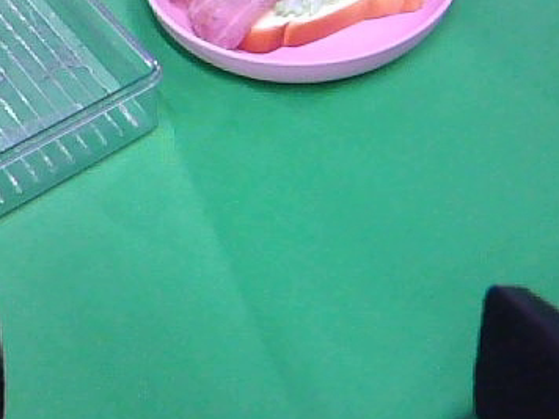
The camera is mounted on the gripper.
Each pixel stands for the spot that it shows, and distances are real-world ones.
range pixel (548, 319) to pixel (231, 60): 37.3 cm
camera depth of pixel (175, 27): 46.7 cm
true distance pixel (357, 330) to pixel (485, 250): 8.4 cm
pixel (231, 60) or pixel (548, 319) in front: pixel (548, 319)
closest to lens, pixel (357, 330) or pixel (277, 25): pixel (357, 330)
